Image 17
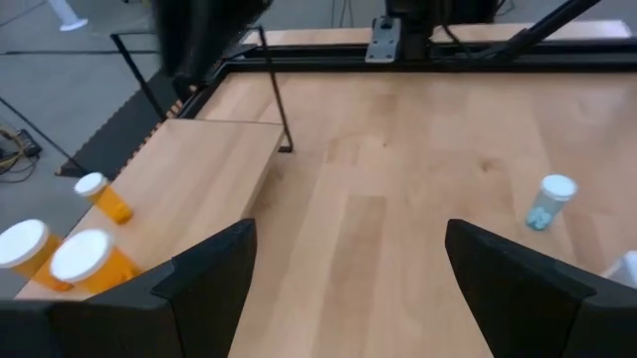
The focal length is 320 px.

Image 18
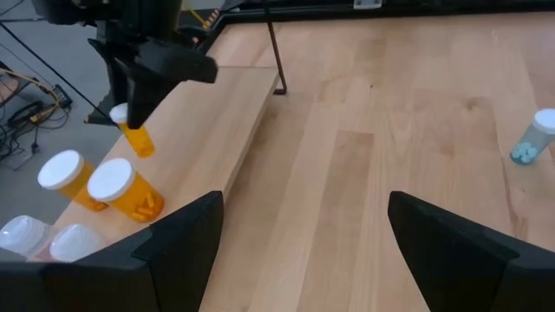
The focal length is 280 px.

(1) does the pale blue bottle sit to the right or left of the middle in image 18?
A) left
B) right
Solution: B
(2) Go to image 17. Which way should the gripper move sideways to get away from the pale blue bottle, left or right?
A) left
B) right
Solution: A
